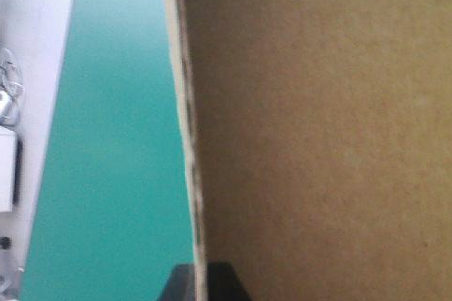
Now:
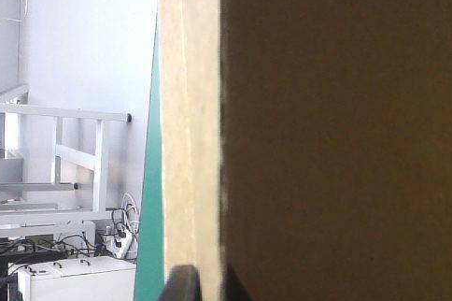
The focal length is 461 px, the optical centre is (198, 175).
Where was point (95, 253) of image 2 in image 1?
out of view
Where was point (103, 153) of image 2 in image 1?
out of view
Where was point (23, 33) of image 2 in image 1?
out of view
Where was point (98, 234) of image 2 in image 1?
out of view
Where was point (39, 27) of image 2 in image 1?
out of view
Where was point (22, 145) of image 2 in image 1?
out of view
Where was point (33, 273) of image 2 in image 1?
out of view
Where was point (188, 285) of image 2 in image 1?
on the gripper
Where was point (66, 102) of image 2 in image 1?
out of view
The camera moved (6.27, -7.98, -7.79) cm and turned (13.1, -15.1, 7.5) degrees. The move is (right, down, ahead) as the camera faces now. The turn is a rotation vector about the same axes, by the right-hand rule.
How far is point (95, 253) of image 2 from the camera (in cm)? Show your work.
Same point in image 1: out of view, so can't triangulate
Depth by eye ≈ 260.2 cm
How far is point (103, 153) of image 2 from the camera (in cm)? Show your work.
Same point in image 1: out of view, so can't triangulate
Depth by eye ≈ 246.0 cm
